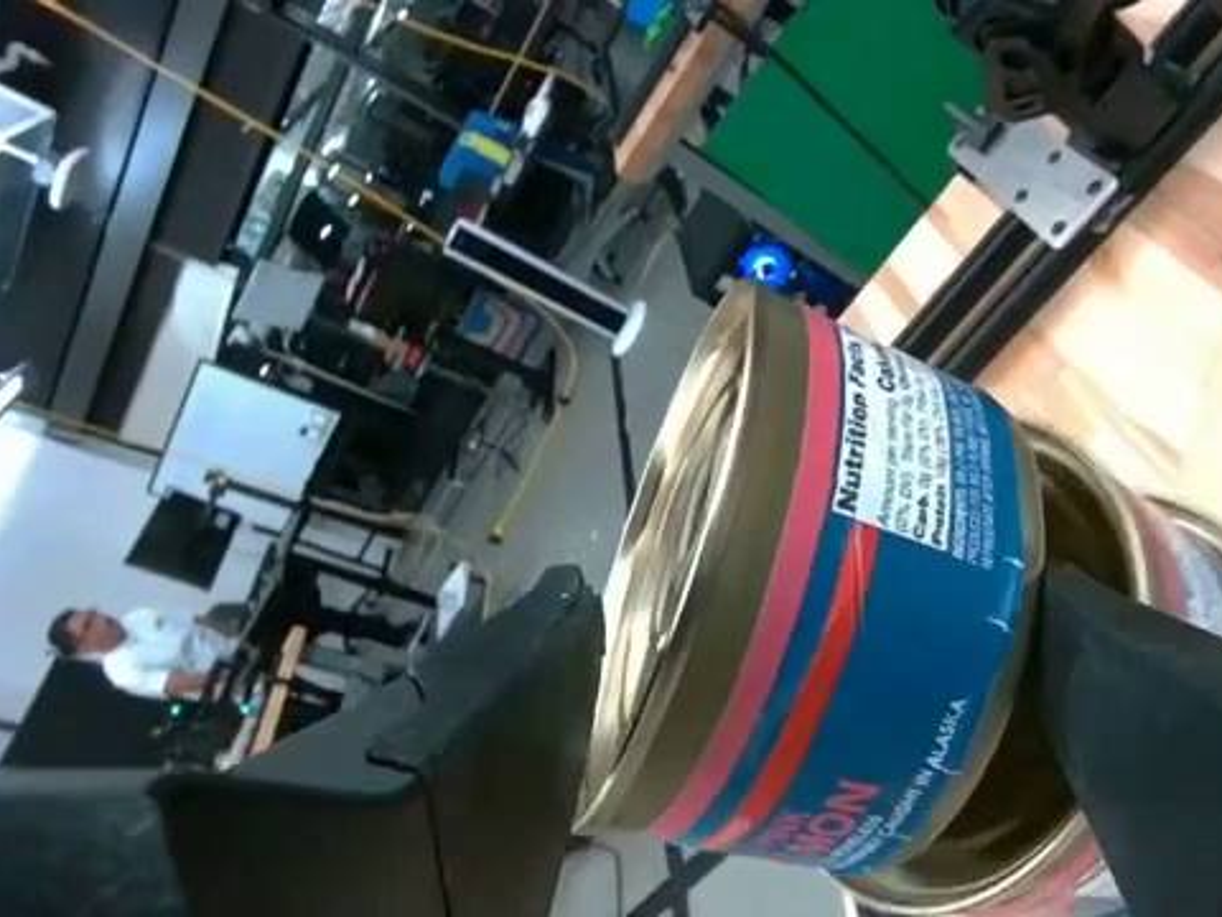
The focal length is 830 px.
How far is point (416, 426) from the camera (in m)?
4.669
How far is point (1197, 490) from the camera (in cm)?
33.5
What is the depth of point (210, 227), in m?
4.003
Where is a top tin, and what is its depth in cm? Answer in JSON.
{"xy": [843, 587], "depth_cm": 9.5}
